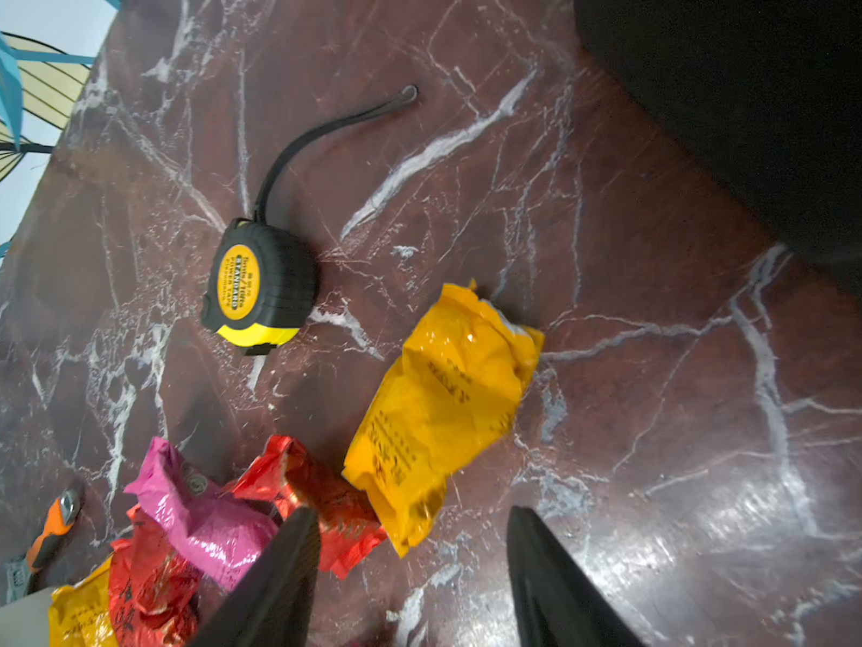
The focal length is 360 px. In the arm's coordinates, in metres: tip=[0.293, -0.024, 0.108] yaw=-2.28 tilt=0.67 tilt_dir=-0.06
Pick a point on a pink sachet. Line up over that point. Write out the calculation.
Pink sachet: at (220, 533)
Spot straight below the gripper: (477, 456)
Error right in the picture ≈ -0.154 m
Error up in the picture ≈ -0.061 m
Picture right, in the arm's axes = (cos(yaw), sin(yaw)) = (cos(-2.28), sin(-2.28)) = (-0.651, -0.759)
Picture up, in the arm's axes = (-sin(yaw), cos(yaw)) = (0.759, -0.651)
Move = error right * picture right + error up * picture up = -0.154 * (-0.651, -0.759) + (-0.061) * (0.759, -0.651) = (0.054, 0.157) m
Target = tip + move = (0.293, -0.024) + (0.054, 0.157) = (0.347, 0.133) m
Length of the move = sqrt(0.054^2 + 0.157^2) = 0.166 m
Lined up to begin with (within 0.02 m)? 0.166 >= 0.02, so no
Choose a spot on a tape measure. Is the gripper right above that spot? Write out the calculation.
Tape measure: at (259, 297)
Spot straight below the gripper: (477, 456)
Error right in the picture ≈ -0.121 m
Error up in the picture ≈ 0.067 m
Picture right, in the arm's axes = (cos(yaw), sin(yaw)) = (cos(-2.28), sin(-2.28)) = (-0.651, -0.759)
Picture up, in the arm's axes = (-sin(yaw), cos(yaw)) = (0.759, -0.651)
Move = error right * picture right + error up * picture up = -0.121 * (-0.651, -0.759) + 0.067 * (0.759, -0.651) = (0.130, 0.048) m
Target = tip + move = (0.293, -0.024) + (0.130, 0.048) = (0.423, 0.024) m
Length of the move = sqrt(0.130^2 + 0.048^2) = 0.139 m
Lined up (within 0.02 m)? 0.139 >= 0.02, so no
